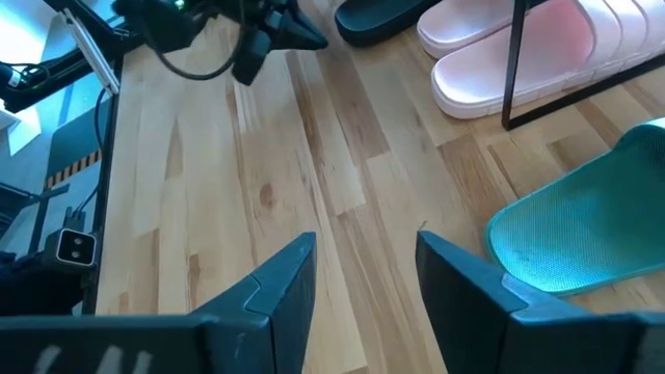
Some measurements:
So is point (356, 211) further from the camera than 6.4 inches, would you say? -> Yes
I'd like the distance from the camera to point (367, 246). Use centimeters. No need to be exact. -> Roughly 33 centimeters
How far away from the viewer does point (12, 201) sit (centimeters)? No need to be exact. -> Roughly 176 centimeters
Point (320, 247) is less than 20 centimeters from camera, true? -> No
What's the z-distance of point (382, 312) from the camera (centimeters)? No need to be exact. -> Roughly 30 centimeters
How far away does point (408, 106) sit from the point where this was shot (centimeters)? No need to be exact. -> Roughly 39 centimeters
